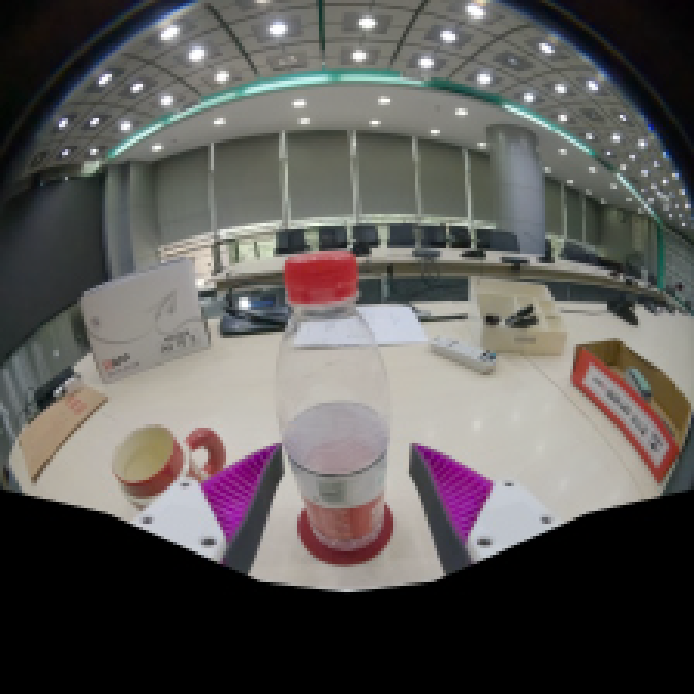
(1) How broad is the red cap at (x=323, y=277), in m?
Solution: Around 0.020 meters, I'd say.
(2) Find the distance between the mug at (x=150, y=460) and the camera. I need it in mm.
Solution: Approximately 165 millimeters.
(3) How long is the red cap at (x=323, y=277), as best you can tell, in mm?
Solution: Roughly 29 millimeters.
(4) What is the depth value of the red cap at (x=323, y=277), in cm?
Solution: I'd say 10.5 centimeters.
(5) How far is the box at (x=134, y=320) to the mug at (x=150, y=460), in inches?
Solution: roughly 17.4 inches
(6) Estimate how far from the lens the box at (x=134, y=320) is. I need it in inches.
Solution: Roughly 17.8 inches.
